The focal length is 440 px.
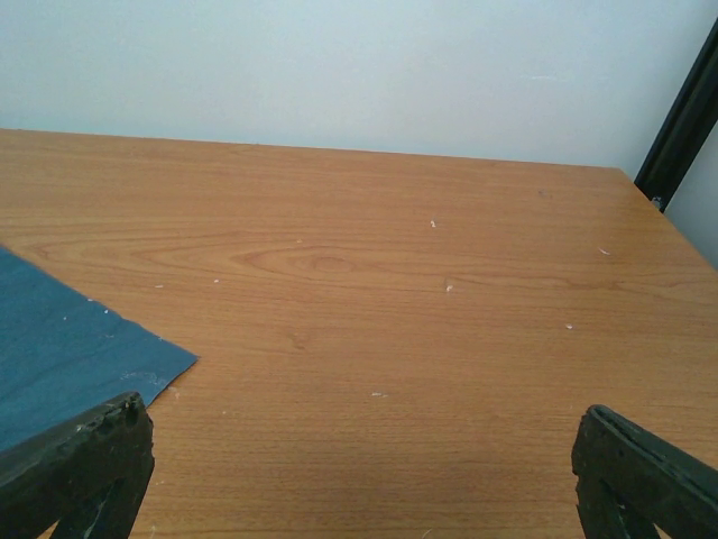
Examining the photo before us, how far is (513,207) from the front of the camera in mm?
379

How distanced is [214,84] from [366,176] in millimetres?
178

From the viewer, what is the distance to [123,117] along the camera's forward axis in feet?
1.486

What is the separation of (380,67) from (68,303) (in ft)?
1.062

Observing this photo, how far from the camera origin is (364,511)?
17.9cm

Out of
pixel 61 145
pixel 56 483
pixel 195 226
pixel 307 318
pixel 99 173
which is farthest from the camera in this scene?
pixel 61 145

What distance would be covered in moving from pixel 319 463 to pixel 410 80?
353mm

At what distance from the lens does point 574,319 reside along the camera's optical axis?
275mm

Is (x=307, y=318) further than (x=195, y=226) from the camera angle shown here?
No

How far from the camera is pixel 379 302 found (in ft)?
0.907

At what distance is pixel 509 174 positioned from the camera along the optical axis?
42.7 centimetres

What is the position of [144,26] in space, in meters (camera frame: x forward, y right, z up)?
(0.399, -0.197, 0.221)

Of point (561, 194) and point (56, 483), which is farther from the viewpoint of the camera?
point (561, 194)

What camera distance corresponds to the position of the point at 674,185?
44.6cm

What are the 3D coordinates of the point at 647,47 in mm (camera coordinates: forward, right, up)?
(392, 261, 198)

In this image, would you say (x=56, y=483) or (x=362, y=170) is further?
(x=362, y=170)

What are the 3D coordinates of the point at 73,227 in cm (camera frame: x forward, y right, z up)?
(32.2, -21.1, 3.0)

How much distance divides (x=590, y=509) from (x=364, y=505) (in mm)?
117

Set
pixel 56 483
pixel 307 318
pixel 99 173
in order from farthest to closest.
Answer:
pixel 99 173 → pixel 307 318 → pixel 56 483

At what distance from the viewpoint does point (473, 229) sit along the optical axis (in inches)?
13.73

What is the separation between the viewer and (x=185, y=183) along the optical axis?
0.379 m

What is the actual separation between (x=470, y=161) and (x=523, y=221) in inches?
4.37

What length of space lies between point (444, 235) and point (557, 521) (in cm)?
20.6
